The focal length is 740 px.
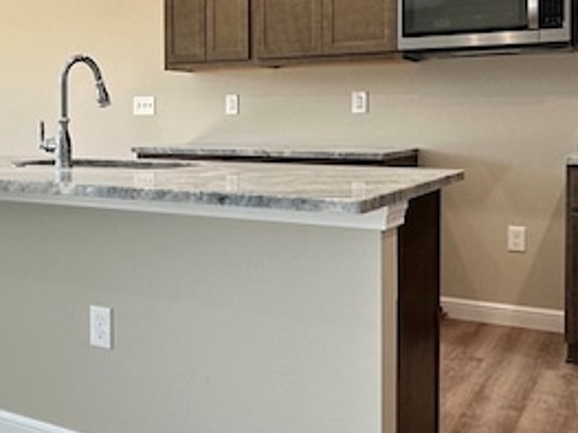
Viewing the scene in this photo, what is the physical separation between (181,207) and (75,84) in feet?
10.5

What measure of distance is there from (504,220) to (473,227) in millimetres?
153

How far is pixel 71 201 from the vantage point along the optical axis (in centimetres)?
207

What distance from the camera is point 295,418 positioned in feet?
6.56

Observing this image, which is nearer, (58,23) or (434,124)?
(434,124)

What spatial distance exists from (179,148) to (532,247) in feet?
6.33

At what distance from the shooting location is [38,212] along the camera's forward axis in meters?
2.26

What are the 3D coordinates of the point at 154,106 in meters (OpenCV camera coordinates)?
(-0.87, -0.71, 4.71)

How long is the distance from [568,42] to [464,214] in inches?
41.0

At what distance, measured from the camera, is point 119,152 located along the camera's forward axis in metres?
4.88

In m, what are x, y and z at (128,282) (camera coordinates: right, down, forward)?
(-0.47, 0.19, 2.16)

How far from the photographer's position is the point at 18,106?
17.0 ft

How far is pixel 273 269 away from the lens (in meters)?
1.96

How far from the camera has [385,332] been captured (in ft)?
6.24

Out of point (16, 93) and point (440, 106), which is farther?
point (16, 93)

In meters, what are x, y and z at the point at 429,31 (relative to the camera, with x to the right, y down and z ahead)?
(0.66, -0.89, 3.66)

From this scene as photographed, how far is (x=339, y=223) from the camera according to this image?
1.86 meters

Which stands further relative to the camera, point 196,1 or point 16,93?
point 16,93

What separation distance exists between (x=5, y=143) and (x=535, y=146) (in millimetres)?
3572

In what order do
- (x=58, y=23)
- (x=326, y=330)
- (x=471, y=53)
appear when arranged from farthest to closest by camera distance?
1. (x=58, y=23)
2. (x=471, y=53)
3. (x=326, y=330)

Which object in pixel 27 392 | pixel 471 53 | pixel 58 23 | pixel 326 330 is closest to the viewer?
pixel 326 330

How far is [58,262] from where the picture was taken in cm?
226

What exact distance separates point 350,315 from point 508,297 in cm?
241
